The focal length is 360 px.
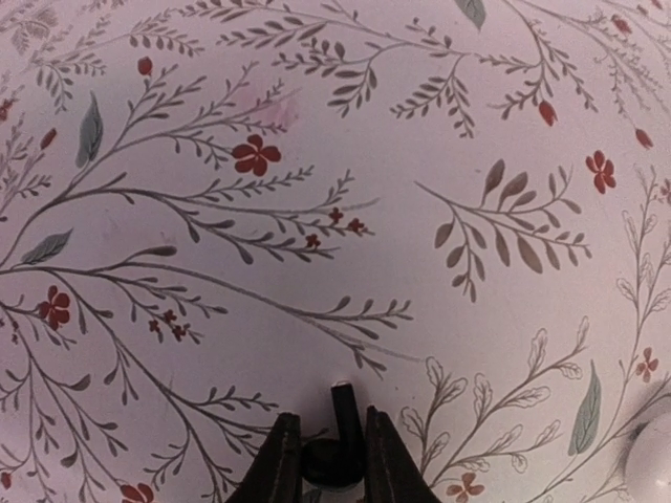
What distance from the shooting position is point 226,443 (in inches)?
3.73

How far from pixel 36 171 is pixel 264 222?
0.102 metres

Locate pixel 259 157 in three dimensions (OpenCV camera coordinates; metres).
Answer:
(-0.023, -0.028, 0.108)

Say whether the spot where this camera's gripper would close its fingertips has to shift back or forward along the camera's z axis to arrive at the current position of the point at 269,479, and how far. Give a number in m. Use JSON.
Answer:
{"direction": "back", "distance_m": 0.032}

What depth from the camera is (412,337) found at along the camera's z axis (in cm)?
10.0

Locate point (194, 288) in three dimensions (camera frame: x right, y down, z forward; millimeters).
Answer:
(-41, 13, 102)

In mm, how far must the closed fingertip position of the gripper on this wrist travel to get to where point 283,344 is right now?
28

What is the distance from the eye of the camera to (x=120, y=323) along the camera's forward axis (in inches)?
3.93

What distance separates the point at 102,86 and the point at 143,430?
129 mm

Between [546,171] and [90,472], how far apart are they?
0.643ft

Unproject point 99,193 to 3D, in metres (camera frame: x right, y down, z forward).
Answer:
(-0.082, -0.019, 0.106)

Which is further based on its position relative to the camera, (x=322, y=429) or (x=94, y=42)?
(x=94, y=42)

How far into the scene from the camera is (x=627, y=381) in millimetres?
97

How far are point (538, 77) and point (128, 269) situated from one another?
0.542ft

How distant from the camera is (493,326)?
101 millimetres

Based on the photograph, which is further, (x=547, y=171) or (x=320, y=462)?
(x=547, y=171)

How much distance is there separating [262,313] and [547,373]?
9.4 centimetres

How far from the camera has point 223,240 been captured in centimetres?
10.4

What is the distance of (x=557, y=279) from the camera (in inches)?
4.05

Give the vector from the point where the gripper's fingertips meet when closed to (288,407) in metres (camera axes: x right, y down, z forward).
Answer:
(-0.013, -0.005, 0.003)

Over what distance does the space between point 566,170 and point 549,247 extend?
0.101ft

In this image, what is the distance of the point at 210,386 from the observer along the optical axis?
9.7 cm

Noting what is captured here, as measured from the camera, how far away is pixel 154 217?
105mm

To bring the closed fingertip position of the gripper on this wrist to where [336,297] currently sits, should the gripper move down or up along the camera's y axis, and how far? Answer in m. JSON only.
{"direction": "up", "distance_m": 0.037}
